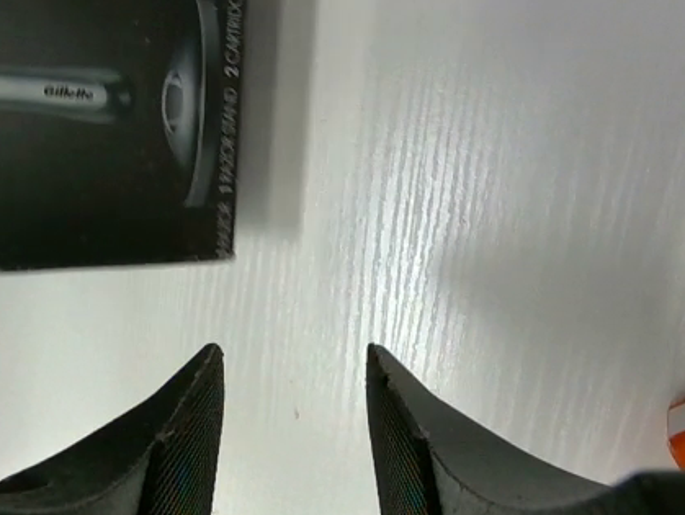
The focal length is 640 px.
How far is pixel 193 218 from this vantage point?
19.1cm

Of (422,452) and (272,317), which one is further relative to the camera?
(272,317)

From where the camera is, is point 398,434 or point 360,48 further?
point 360,48

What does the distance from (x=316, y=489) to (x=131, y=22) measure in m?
0.167

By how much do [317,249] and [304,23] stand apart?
73mm

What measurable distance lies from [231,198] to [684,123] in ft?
0.412

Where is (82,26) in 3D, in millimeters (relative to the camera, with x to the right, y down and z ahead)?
(-66, -58, 158)

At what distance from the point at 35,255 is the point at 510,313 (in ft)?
0.441

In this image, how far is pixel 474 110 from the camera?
0.186m

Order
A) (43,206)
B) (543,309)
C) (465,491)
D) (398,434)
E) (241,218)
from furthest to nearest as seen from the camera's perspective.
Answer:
(241,218)
(543,309)
(43,206)
(398,434)
(465,491)

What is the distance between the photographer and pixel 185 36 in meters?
0.176

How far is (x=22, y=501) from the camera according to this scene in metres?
0.062

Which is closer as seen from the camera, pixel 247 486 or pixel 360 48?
pixel 360 48

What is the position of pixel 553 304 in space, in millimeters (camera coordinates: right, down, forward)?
(59, 13, 184)

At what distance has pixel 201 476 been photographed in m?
0.111

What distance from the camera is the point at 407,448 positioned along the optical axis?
91 millimetres

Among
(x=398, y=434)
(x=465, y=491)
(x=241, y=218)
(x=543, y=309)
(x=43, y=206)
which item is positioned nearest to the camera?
(x=465, y=491)

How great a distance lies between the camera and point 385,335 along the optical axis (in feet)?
0.687

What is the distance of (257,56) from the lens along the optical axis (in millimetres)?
215

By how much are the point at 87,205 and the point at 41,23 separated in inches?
1.85

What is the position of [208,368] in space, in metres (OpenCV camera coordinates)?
(-0.027, 0.022, 0.125)

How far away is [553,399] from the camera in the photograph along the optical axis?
0.188 meters
